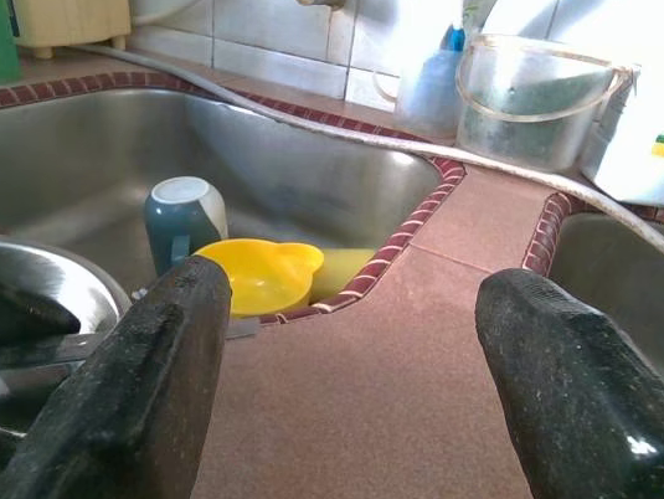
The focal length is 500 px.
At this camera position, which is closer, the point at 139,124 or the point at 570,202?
the point at 570,202

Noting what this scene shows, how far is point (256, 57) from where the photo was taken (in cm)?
60.4

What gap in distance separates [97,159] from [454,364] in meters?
0.49

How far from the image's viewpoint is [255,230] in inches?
22.00

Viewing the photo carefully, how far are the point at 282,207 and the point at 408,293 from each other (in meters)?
0.32

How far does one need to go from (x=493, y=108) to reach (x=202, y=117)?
1.051 ft

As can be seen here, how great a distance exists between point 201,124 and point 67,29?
185mm

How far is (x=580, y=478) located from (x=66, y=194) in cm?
57.1

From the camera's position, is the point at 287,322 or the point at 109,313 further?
the point at 287,322

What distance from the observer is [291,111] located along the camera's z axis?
522 mm

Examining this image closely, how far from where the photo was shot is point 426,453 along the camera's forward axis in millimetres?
170

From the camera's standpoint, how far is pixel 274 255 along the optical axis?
0.45 metres

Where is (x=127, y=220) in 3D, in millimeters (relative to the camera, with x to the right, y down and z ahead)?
(-239, -34, 572)

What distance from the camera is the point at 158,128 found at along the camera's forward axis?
1.884 feet

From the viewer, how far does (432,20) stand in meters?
0.50

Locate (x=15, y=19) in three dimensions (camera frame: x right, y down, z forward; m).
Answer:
(-0.326, -0.237, 0.502)

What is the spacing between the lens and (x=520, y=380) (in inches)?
3.29

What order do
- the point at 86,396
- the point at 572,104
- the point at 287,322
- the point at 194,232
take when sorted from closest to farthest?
1. the point at 86,396
2. the point at 287,322
3. the point at 572,104
4. the point at 194,232

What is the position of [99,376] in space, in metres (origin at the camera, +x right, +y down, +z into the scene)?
(-0.030, 0.016, 0.062)

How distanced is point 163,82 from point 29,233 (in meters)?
0.22

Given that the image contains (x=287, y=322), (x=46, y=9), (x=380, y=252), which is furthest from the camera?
(x=46, y=9)

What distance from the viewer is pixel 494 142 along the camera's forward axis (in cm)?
40.3

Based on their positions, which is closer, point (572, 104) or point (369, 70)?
point (572, 104)
